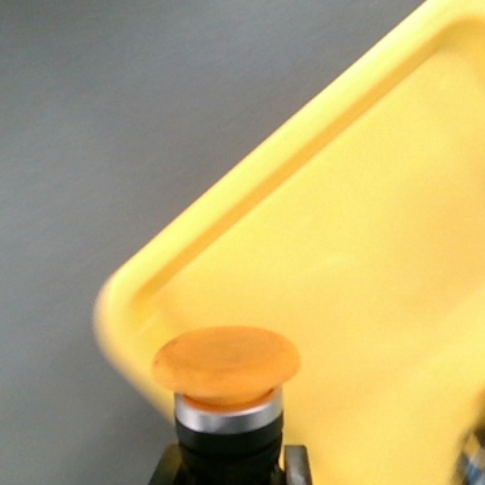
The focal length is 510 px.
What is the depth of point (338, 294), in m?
0.290
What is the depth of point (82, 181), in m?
0.270
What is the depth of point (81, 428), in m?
0.317
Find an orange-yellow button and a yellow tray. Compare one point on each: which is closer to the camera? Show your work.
Orange-yellow button: at (224, 367), depth ≈ 12.7 cm
Yellow tray: at (444, 229), depth ≈ 28.1 cm
Depths: 12.7 < 28.1
Closer to the camera: orange-yellow button
